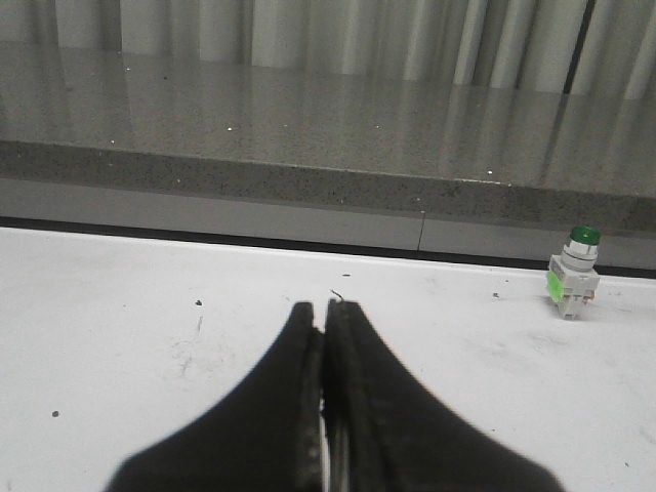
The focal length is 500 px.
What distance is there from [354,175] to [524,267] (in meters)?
0.22

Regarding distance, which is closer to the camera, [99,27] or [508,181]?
[508,181]

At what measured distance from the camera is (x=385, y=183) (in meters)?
0.50

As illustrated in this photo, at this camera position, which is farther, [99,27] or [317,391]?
[99,27]

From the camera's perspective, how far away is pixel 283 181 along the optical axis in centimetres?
50.4

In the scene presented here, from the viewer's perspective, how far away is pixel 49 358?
0.36 metres

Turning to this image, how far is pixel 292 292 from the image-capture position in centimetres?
46.4

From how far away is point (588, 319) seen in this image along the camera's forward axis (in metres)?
0.47

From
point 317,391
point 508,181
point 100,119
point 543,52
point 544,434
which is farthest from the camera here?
point 543,52

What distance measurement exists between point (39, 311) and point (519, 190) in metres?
0.44

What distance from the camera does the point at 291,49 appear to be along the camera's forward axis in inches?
42.38

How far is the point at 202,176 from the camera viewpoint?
0.51 meters

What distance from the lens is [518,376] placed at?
385 mm

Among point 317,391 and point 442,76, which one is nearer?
point 317,391

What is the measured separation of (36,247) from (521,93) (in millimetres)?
906

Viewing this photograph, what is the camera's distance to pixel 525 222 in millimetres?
517

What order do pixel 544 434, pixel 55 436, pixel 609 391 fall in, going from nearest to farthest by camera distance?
pixel 55 436 → pixel 544 434 → pixel 609 391

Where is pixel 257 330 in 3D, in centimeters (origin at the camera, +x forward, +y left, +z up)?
(40.9, 5.8, -8.7)

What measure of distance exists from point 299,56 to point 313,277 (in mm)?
736

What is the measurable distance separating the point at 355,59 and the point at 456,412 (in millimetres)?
859

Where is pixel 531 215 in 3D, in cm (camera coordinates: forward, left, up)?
(51.3, -20.6, 0.8)

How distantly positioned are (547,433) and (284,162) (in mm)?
322

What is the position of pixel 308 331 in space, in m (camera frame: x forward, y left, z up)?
(0.107, 0.004, -0.023)
